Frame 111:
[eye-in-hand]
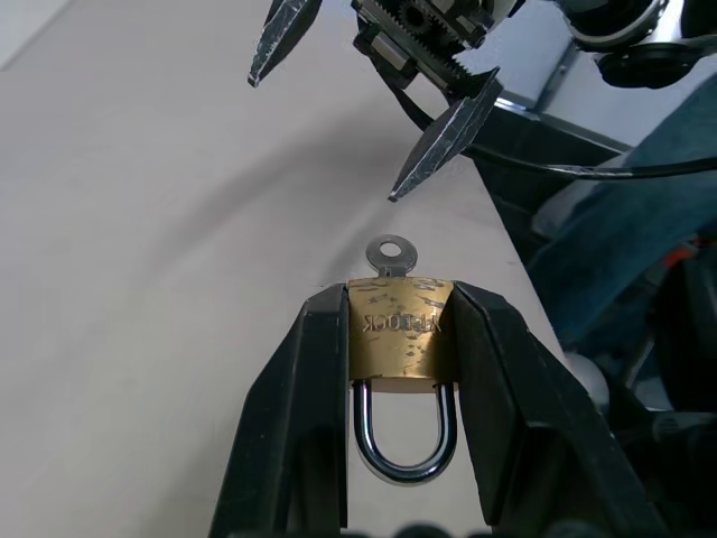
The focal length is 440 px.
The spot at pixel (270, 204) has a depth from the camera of 10.6 inches.
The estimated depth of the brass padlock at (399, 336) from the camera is 3.4 inches.
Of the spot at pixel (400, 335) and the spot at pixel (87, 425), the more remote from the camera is the spot at pixel (87, 425).
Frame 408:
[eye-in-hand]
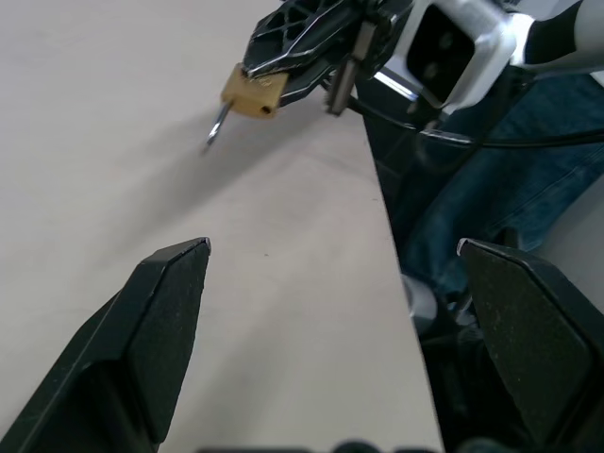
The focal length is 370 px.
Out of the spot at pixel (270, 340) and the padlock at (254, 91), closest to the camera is the padlock at (254, 91).
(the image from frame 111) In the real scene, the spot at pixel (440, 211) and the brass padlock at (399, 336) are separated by 9.1 inches, point to point.
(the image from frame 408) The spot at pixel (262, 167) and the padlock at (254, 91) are 5.1 inches apart.
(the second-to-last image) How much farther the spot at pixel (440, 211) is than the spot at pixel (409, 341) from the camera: 8.7 inches.
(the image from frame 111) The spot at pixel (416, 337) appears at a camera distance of 3.4 inches.
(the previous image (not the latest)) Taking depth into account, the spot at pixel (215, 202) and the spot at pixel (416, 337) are 7.9 inches apart.
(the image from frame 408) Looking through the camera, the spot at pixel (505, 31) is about 6.5 inches away.
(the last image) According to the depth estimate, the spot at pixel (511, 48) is 6.7 inches from the camera.
